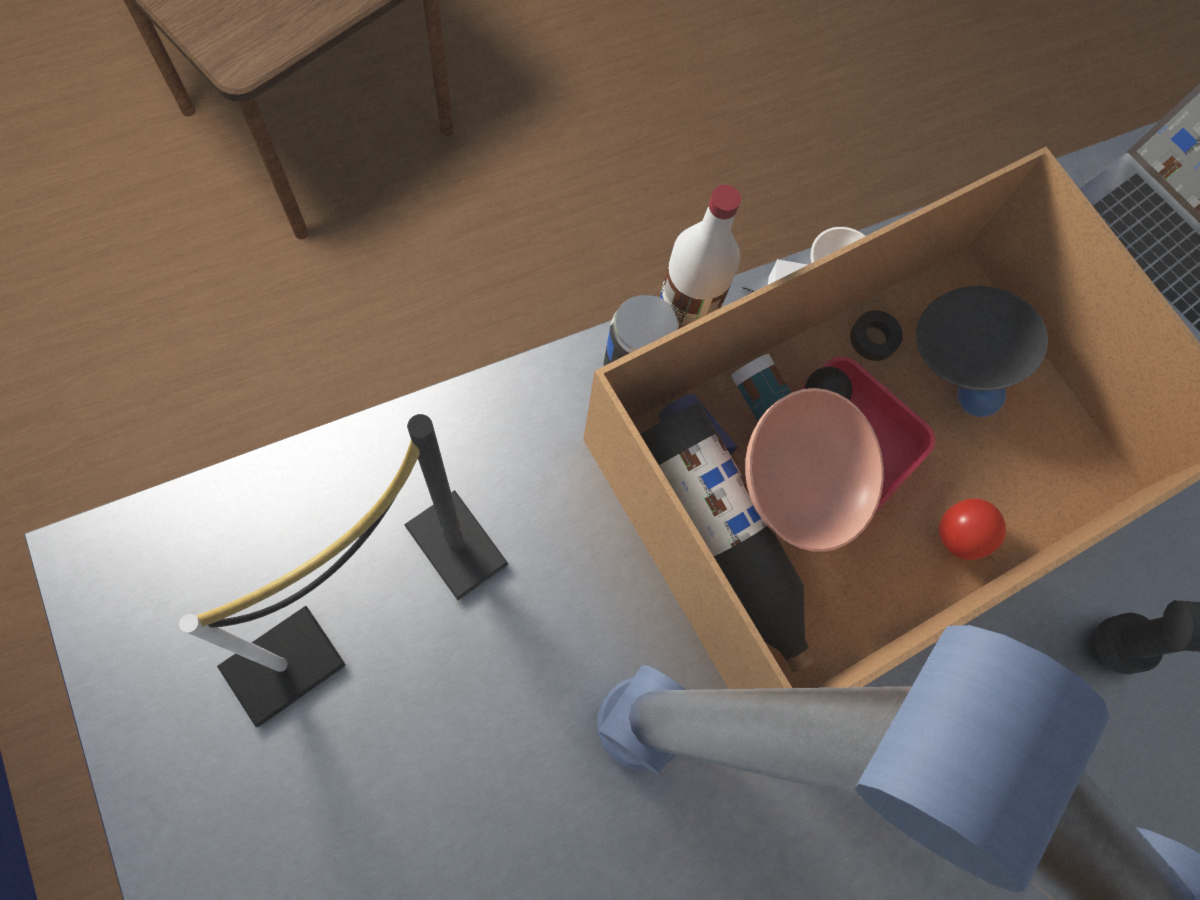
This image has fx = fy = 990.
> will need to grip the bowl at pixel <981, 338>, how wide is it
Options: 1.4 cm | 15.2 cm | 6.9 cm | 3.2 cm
15.2 cm
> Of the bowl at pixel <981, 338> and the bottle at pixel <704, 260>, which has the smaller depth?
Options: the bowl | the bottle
the bottle
